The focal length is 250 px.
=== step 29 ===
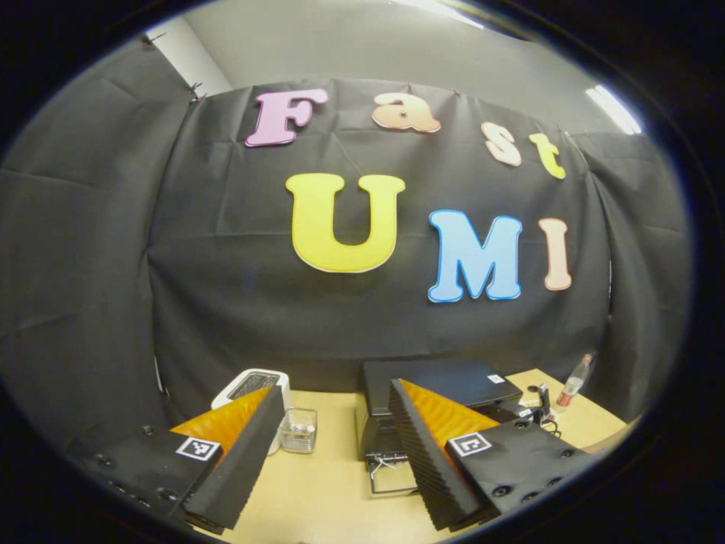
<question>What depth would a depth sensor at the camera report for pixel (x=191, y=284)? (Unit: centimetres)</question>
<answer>63.2 centimetres</answer>
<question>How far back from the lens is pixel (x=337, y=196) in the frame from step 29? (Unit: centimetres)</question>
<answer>68.0 centimetres</answer>
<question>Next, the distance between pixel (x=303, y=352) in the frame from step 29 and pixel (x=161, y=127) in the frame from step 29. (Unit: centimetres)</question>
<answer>107.6 centimetres</answer>
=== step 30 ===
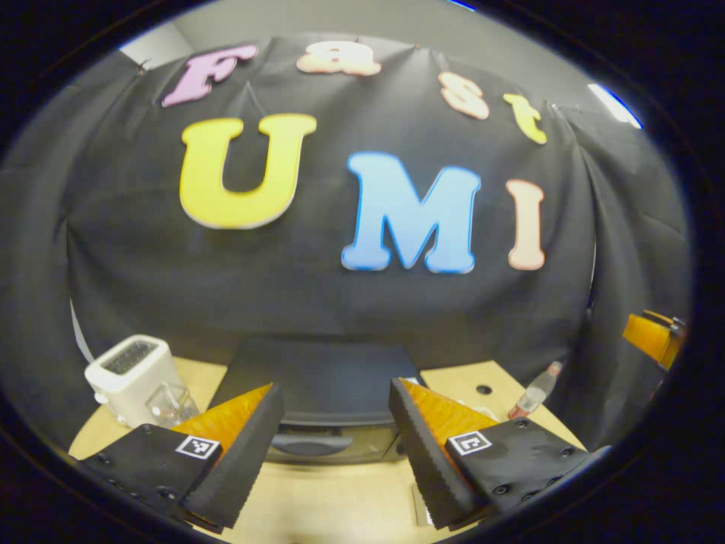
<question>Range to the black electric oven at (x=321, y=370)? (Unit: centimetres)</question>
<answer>35.4 centimetres</answer>
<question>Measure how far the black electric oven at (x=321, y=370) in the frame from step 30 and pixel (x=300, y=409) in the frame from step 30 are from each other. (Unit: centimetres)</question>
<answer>9.8 centimetres</answer>
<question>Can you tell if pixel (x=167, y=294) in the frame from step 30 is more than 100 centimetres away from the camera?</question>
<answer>No</answer>
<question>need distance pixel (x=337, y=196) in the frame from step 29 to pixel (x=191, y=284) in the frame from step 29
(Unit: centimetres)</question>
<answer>56.2 centimetres</answer>
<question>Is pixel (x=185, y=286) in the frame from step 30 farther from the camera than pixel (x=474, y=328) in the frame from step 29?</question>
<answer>No</answer>
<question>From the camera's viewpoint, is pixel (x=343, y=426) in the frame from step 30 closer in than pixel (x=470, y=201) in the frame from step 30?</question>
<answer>Yes</answer>
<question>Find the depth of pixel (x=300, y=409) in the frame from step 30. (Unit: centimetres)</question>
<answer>26.0 centimetres</answer>
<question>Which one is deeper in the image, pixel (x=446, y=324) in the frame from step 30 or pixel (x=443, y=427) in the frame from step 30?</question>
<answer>Pixel (x=446, y=324) in the frame from step 30</answer>
